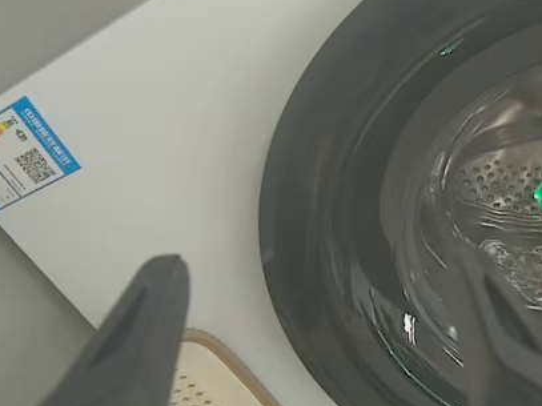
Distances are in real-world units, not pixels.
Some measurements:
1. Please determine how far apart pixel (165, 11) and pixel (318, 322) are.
Somewhere around 10.0 inches.
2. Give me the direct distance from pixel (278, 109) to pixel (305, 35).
2.3 inches or so.
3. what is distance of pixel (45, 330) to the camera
It's 24.2 inches away.
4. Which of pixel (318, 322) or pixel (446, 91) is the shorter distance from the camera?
Pixel (446, 91) is in front.
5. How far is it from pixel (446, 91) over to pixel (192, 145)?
approx 7.4 inches
